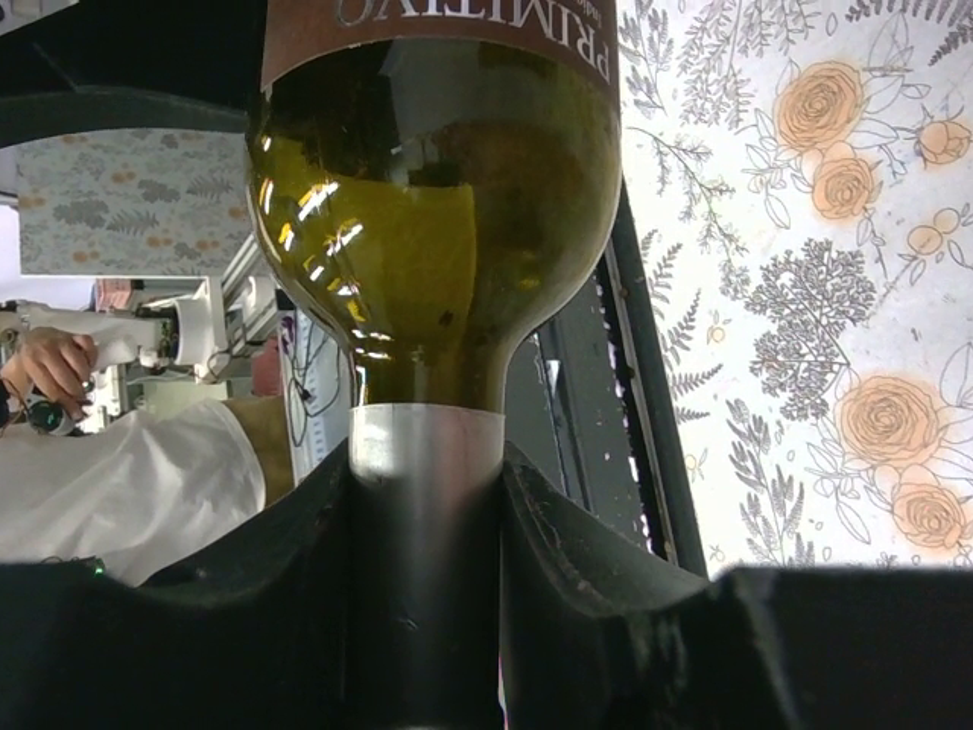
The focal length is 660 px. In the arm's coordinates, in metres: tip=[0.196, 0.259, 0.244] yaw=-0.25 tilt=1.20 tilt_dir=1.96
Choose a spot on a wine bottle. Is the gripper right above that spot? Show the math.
Wine bottle: pixel (437, 174)
Spot straight below the gripper: (904, 403)
Offset right in the image ≈ 0.038 m (measured parallel to the ground, though from here the point appears left of the landing spot)
Offset up in the image ≈ 0.051 m
Image right, in the arm's axes = (cos(yaw), sin(yaw)) = (cos(-0.25), sin(-0.25)) = (0.969, -0.247)
Image up, in the arm's axes = (-sin(yaw), cos(yaw)) = (0.247, 0.969)
Move = offset right * image right + offset up * image up = 0.038 * (0.969, -0.247) + 0.051 * (0.247, 0.969) = (0.049, 0.040) m
Goal = tip + move = (0.196, 0.259) + (0.049, 0.040) = (0.245, 0.299) m
Length of the move = sqrt(0.049^2 + 0.040^2) = 0.063 m
Lined up (within 0.02 m)? 0.063 >= 0.02, so no
